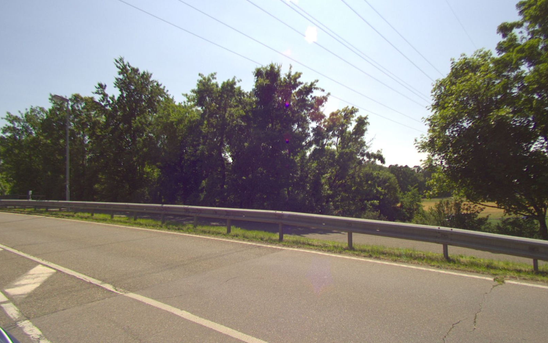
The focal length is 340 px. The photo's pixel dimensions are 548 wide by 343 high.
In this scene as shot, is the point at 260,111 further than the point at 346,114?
No

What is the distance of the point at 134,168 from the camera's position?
2517 cm

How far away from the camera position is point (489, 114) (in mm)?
11127

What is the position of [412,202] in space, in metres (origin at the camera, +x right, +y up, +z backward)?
(21.37, -4.68, -51.94)

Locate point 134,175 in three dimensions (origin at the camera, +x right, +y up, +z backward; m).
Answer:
(-10.64, -0.32, -26.40)

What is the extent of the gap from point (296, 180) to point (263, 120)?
326 centimetres

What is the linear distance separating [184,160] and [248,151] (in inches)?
176

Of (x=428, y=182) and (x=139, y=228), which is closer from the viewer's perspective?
(x=139, y=228)

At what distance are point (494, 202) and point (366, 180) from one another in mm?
5442

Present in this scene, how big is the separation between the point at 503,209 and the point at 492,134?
13.8 feet

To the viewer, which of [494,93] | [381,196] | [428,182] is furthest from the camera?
[381,196]

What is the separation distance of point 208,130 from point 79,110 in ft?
70.4

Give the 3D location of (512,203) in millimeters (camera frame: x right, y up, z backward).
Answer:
(8041, -1048, -11246)

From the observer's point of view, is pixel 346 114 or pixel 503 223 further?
pixel 346 114

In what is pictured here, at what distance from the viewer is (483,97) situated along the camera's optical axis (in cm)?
1124

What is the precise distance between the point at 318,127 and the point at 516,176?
8.45m

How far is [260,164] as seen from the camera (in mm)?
15752

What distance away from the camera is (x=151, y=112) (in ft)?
91.3

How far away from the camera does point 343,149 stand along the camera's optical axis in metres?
16.5

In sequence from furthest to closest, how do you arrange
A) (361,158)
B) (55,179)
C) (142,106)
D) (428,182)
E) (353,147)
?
(55,179)
(142,106)
(361,158)
(353,147)
(428,182)

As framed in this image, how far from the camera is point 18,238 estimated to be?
1085 centimetres

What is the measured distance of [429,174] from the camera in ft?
43.6

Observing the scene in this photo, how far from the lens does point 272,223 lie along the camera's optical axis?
8.85m
